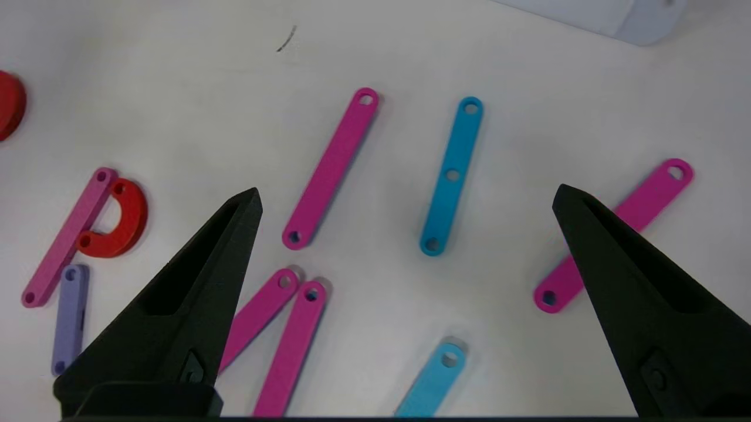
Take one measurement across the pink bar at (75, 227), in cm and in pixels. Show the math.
Physical span ≈ 12.8 cm
Opposite edges: (29, 307), (110, 169)
Span in the image = √((110 − 29)² + (307 − 169)²) = 160 px
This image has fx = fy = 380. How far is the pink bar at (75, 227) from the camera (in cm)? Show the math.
Distance from the camera = focal length × physical span ÷ span in the image = 380 × 12.8 ÷ 160 = 30.4 cm
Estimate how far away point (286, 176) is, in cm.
29.5
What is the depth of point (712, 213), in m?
0.24
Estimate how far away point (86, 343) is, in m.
0.29
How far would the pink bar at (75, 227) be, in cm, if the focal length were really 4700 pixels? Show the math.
Distance from the camera = focal length × physical span ÷ span in the image = 4700 × 12.8 ÷ 160 = 376.0 cm
